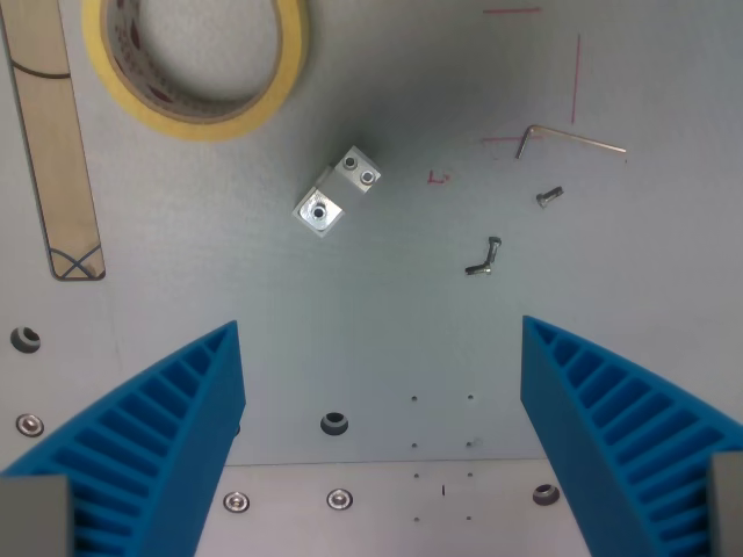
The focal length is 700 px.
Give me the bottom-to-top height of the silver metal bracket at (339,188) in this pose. 3.1 centimetres
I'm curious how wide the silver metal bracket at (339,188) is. 2.4 centimetres
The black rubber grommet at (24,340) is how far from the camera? 43.3 centimetres
